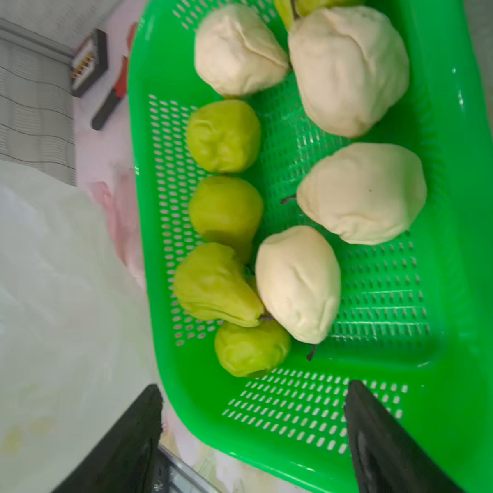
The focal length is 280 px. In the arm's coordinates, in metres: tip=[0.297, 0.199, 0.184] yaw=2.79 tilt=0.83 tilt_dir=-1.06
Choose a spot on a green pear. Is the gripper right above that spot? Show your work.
Green pear: at (214, 293)
Where the gripper would land: (382, 315)
Offset right in the image ~ -0.105 m
Offset up in the image ~ 0.015 m
Image right, in the arm's axes = (cos(yaw), sin(yaw)) = (cos(2.79), sin(2.79)) = (-0.939, 0.344)
Image up, in the arm's axes = (-sin(yaw), cos(yaw)) = (-0.344, -0.939)
Move = offset right * image right + offset up * image up = -0.105 * (-0.939, 0.344) + 0.015 * (-0.344, -0.939) = (0.093, -0.050) m
Target = tip + move = (0.297, 0.199) + (0.093, -0.050) = (0.390, 0.149) m
Distance to move = sqrt(0.093**2 + (-0.050)**2) = 0.106 m
Lined up (within 0.02 m)? 0.106 >= 0.02, so no
